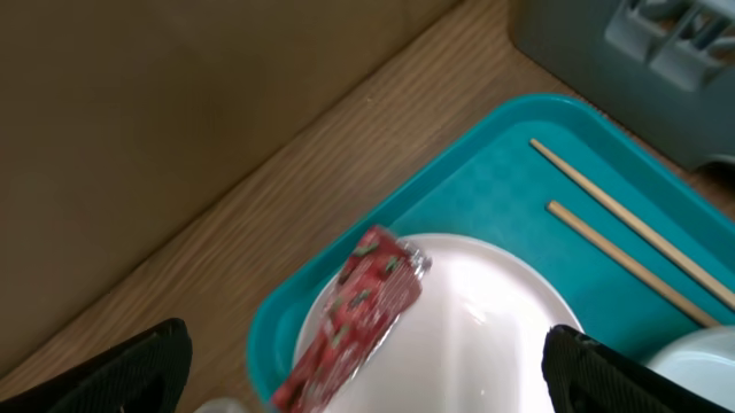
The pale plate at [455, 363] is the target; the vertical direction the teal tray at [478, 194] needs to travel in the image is down.
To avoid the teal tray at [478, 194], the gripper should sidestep left.
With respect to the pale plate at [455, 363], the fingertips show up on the left side of the frame.
